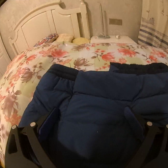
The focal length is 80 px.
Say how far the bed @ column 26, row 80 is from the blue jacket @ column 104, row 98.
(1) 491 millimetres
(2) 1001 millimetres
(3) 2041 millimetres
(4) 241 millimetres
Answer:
(4) 241 millimetres
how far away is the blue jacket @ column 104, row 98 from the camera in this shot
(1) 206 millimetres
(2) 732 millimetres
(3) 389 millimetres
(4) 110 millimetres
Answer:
(4) 110 millimetres
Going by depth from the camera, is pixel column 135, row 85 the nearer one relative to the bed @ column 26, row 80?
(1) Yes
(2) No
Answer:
(1) Yes
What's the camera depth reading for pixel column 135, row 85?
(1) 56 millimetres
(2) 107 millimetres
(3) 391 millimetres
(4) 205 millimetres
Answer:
(2) 107 millimetres
